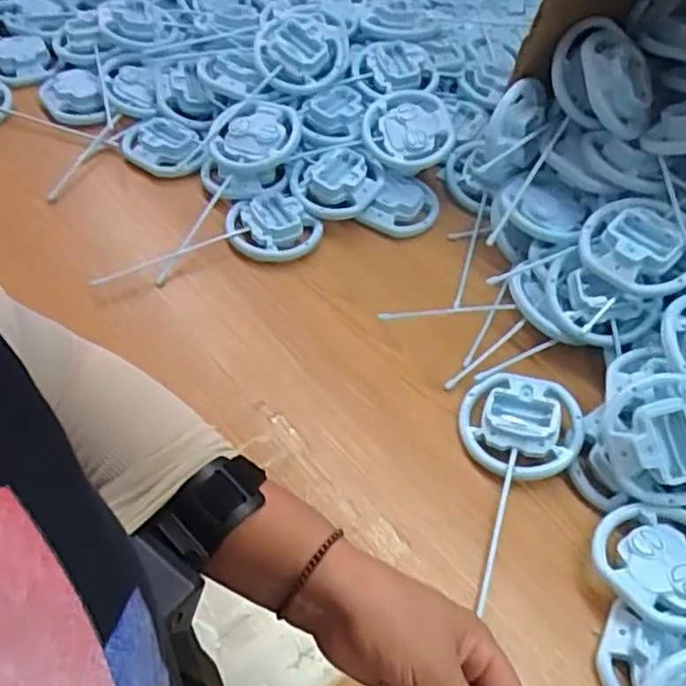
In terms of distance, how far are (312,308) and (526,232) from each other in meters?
0.230

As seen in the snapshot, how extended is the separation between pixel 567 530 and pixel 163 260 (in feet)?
1.544

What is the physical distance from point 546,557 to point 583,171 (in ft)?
1.240

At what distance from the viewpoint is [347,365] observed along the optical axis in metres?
0.663

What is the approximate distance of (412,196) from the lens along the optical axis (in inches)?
30.64

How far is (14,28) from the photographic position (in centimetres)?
91.1

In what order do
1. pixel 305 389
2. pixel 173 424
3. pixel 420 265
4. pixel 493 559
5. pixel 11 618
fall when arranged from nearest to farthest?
pixel 11 618 → pixel 173 424 → pixel 493 559 → pixel 305 389 → pixel 420 265

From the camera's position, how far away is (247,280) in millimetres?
720

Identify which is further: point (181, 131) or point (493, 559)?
point (181, 131)

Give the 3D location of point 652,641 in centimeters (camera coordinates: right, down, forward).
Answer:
(22.3, 21.6, 50.4)

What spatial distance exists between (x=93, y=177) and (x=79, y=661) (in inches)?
29.35

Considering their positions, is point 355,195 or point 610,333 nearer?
point 610,333

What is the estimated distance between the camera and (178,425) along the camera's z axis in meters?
0.368

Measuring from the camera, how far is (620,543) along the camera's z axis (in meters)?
0.546

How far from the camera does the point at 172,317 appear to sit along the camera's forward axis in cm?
68.2

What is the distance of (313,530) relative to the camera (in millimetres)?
357

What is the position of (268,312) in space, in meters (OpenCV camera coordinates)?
(-0.076, -0.031, 0.693)

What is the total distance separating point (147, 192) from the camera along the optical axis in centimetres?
80.4

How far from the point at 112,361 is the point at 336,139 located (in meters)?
0.482

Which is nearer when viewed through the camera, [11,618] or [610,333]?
[11,618]

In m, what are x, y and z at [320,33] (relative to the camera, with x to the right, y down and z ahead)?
(-0.028, -0.375, 0.821)

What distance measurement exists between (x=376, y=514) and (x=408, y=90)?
51.0 cm

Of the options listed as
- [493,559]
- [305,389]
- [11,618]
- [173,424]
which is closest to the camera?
[11,618]
